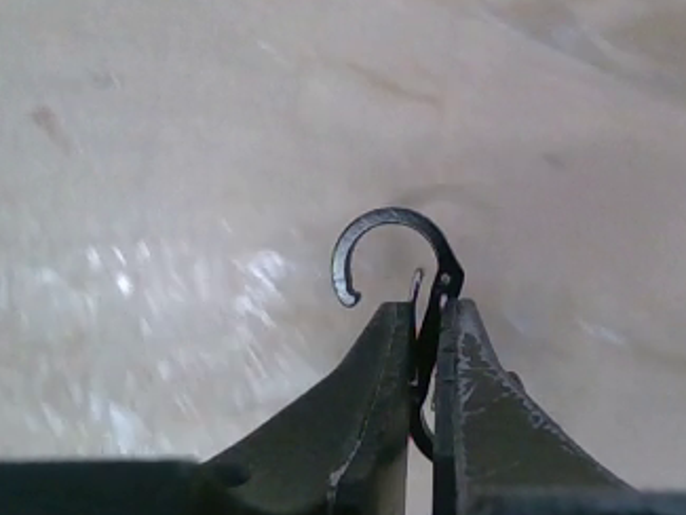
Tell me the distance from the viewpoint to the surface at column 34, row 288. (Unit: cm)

18.2 cm

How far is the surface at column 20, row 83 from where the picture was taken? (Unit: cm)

17.8 cm

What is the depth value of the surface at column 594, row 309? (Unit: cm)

17.6 cm

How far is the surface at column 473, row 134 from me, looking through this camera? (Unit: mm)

173 mm

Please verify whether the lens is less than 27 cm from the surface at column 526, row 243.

Yes

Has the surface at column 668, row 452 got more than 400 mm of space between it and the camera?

No

